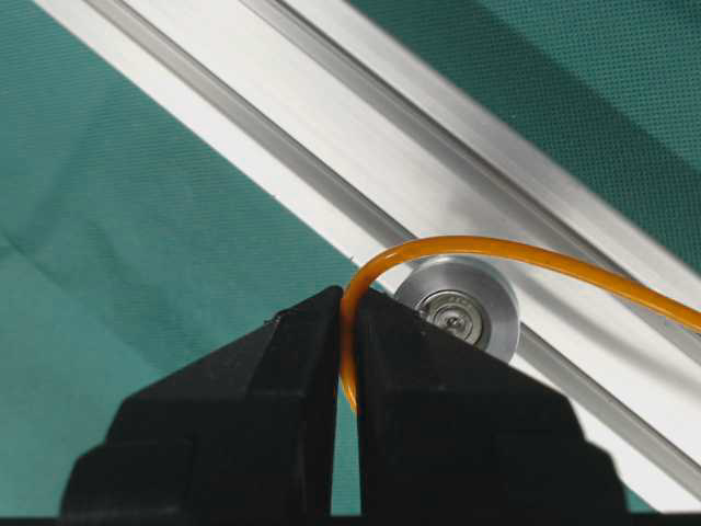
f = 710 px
(1) How long would a straight line from the small silver pulley at [459, 308] to the spot at [216, 144] be? Round it. Use a full sentence.
Solution: Going straight from the small silver pulley at [459, 308] to the spot at [216, 144] covers 10 centimetres.
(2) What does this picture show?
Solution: It shows dark gripper fingers at an orange cord or band beside a round metal part on a grooved silver rail, with a green surface behind.
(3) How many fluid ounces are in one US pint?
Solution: One US pint is 16 US fluid ounces.
(4) Who's farther from the camera here, the small silver pulley at [459, 308] or the spot at [52, 153]? Use a full sentence.
Solution: Depth comparison of the small silver pulley at [459, 308] and the spot at [52, 153]: the farther is the spot at [52, 153].
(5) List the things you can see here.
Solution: A silver rail, a round metal part, an orange cord or band, dark gripper fingers and a green surface.
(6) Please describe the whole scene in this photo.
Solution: A silver metal rail with long grooves runs diagonally across a green, woven-looking surface. A round silver metal part sits on the rail, with an orange cord or band curving around it and off to the right. Dark gripper fingers reach in from the bottom and meet at the cord.
